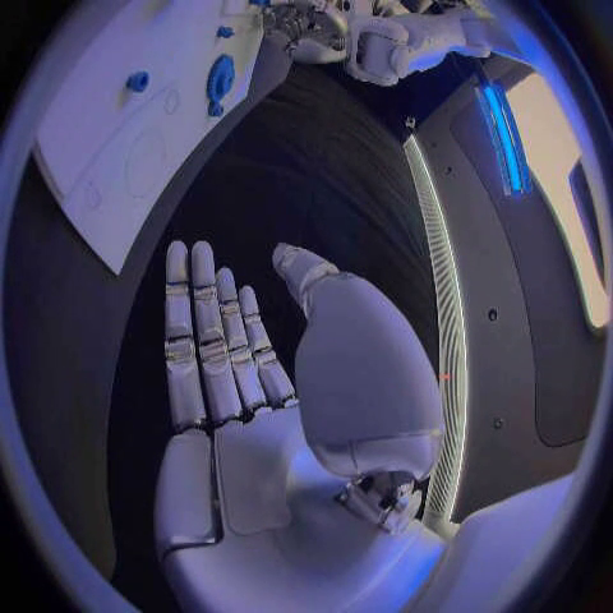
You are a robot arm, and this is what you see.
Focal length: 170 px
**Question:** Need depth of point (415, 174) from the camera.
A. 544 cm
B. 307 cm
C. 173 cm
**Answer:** C

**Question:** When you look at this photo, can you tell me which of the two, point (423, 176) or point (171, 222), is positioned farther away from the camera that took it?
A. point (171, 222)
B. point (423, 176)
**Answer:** B

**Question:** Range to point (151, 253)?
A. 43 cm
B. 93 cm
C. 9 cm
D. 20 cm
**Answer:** D

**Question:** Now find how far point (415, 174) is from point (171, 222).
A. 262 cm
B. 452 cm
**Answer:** A

